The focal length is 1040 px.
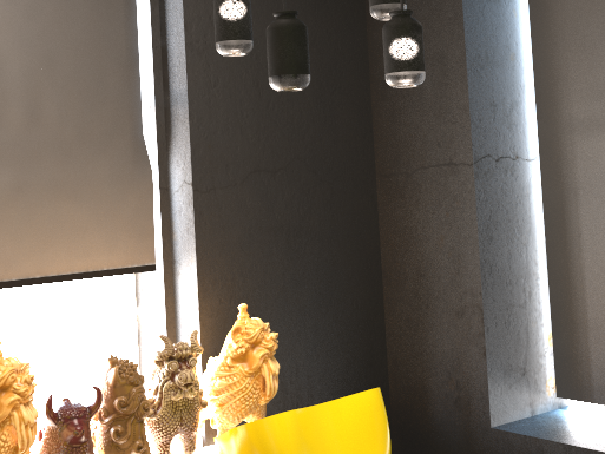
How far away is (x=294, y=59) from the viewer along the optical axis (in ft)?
9.71

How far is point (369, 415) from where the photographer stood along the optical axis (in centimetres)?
396

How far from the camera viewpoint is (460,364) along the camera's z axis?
5034mm

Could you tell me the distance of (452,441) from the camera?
5.12 meters

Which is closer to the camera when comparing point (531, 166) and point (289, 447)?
point (289, 447)

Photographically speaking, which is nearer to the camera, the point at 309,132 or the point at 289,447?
the point at 289,447

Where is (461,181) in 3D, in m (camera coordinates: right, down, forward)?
(0.75, -0.22, 4.92)

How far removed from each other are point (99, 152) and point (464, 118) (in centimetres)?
169

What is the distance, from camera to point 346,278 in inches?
208

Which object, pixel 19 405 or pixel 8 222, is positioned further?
pixel 8 222

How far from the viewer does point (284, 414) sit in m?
3.69

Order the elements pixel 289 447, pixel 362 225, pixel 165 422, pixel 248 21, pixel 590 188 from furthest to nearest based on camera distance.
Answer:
pixel 362 225 → pixel 590 188 → pixel 165 422 → pixel 289 447 → pixel 248 21

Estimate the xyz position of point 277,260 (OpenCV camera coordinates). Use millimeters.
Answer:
(-118, 154, 5016)

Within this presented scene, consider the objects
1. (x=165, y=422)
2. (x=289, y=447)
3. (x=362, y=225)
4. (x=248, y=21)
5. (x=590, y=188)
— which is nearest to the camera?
(x=248, y=21)

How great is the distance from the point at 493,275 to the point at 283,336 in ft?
3.38

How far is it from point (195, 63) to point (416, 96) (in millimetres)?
1128

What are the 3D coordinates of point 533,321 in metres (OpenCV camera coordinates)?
(1.11, 0.45, 5.10)

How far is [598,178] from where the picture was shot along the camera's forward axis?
15.8 feet

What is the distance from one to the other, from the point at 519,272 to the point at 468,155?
63 cm

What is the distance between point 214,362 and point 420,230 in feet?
4.36

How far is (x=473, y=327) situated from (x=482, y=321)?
0.07 m

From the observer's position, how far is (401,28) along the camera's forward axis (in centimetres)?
307

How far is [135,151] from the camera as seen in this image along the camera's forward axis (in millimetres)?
4789
